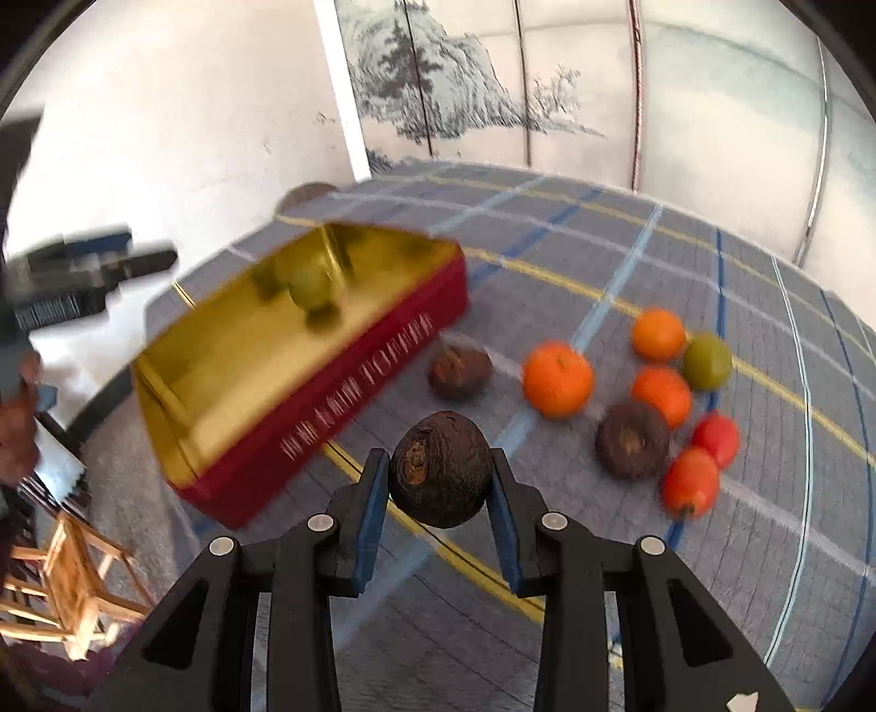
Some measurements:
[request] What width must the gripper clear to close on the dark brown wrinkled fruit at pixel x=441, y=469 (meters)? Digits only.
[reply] 0.03
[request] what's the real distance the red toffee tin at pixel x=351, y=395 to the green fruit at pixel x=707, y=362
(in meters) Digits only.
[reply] 0.22
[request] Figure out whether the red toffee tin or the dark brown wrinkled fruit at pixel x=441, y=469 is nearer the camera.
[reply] dark brown wrinkled fruit
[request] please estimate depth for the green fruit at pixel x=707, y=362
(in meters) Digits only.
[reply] 0.16
